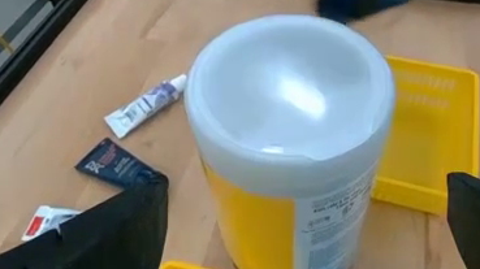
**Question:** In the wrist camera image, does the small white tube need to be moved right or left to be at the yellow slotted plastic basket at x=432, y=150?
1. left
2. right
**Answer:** 2. right

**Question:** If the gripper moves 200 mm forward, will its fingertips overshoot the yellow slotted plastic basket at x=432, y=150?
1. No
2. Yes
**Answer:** 1. No

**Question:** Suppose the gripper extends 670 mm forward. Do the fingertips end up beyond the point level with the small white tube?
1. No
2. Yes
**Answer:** 2. Yes

